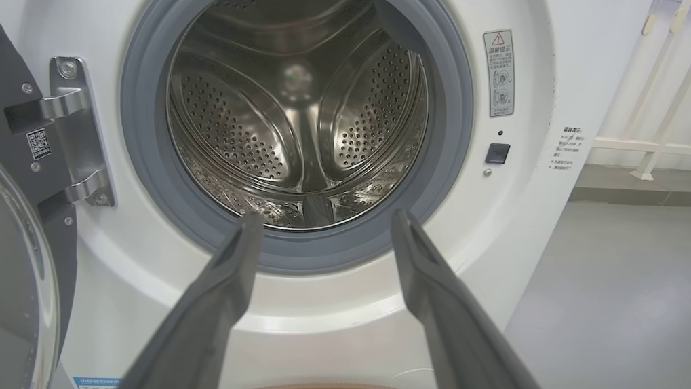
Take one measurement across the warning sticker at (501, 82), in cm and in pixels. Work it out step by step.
True span ~ 8.0 cm
Opposite edges: (497, 30), (504, 115)
Span in the image = sqrt((504 - 497)**2 + (115 - 30)**2) = 85 px
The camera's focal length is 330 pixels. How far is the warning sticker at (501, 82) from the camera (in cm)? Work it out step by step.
Distance = focal length * true span / span in the image = 330 * 8.0 / 85 = 31.1 cm
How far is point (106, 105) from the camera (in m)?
0.28
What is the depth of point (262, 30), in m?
0.55
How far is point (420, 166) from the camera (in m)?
0.37
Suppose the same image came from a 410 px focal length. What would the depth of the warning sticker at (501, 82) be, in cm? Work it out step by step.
Distance = focal length * true span / span in the image = 410 * 8.0 / 85 = 38.6 cm
